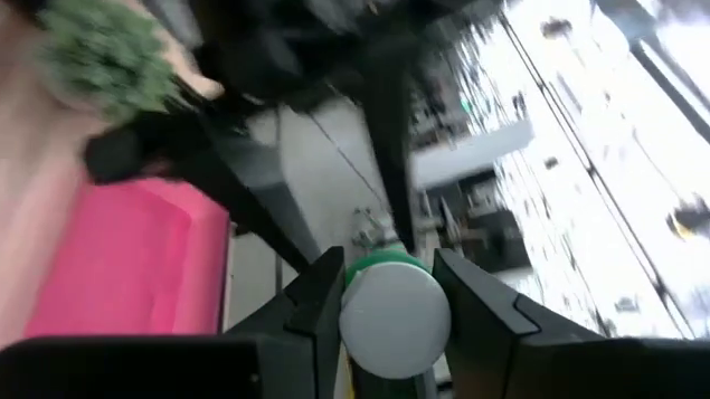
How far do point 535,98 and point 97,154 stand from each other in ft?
15.600

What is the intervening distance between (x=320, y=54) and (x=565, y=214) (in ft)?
13.259

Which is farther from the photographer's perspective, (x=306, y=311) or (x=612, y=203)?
(x=612, y=203)

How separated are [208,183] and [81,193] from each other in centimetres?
41.1

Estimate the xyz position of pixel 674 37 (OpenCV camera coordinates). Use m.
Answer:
(2.752, -1.396, 3.112)

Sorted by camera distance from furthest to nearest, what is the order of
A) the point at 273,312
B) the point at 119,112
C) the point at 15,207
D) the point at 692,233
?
the point at 692,233
the point at 119,112
the point at 15,207
the point at 273,312

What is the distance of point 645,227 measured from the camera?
306.3 centimetres

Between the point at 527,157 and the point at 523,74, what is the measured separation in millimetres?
1120

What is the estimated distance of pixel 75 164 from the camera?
44.6 cm

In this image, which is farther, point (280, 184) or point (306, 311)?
point (280, 184)

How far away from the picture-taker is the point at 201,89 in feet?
2.383

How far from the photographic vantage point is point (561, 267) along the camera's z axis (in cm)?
342.5

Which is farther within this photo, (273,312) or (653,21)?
(653,21)

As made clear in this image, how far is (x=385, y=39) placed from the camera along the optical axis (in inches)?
5.21

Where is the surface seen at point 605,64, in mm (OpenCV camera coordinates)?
(2538, -1372, 3655)

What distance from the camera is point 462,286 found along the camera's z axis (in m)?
0.080

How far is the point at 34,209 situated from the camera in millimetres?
389

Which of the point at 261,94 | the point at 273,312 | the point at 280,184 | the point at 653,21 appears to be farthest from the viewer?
the point at 653,21

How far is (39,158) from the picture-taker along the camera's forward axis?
41.0 cm

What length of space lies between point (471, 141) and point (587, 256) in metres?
1.882

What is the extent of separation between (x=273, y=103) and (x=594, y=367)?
0.137 metres

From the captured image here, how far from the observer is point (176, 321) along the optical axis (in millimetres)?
504

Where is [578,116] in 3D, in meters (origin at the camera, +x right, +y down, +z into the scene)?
(2.340, -0.866, 3.779)
